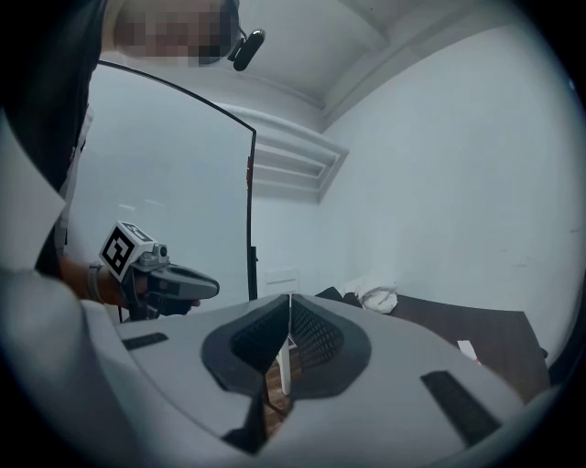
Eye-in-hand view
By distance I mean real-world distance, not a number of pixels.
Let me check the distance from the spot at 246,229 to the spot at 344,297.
0.68 meters
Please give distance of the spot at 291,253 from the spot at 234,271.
0.96 meters
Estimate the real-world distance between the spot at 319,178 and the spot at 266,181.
0.65 meters
